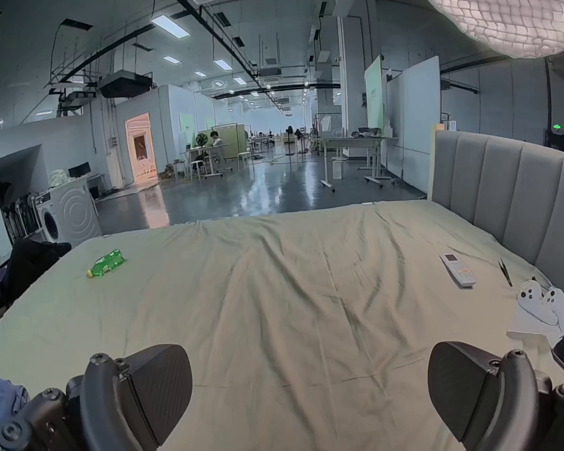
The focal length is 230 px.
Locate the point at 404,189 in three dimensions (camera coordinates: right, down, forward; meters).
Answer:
(1.752, -0.546, 2.918)

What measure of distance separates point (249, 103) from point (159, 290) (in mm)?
7163

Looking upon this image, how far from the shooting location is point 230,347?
1.202 ft

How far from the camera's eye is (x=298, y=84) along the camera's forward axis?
6.398 meters

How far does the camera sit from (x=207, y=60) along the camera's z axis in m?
5.848

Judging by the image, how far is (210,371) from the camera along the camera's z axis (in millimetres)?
319

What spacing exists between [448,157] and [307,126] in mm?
6423

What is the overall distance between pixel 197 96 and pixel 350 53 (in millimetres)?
4844

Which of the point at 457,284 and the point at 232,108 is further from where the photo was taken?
the point at 232,108

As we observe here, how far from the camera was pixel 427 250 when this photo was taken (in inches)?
22.13

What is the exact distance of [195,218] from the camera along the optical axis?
9.258ft

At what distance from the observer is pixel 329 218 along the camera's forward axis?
0.862 metres

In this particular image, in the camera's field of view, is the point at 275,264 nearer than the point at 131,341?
No

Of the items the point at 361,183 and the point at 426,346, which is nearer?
the point at 426,346

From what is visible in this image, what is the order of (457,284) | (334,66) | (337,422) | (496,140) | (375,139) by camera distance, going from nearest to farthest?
(337,422) < (457,284) < (496,140) < (375,139) < (334,66)

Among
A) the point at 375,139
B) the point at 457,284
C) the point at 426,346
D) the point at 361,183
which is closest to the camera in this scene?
the point at 426,346

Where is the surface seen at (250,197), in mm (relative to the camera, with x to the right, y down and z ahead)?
(-468, -415, 3320)

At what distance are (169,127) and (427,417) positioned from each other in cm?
750.2

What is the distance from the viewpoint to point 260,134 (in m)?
6.643

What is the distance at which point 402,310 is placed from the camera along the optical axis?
385mm

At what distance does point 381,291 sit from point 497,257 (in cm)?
41.3

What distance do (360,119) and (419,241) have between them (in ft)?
17.564

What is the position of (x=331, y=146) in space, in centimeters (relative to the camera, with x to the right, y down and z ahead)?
(64.4, -107.6, 289.4)
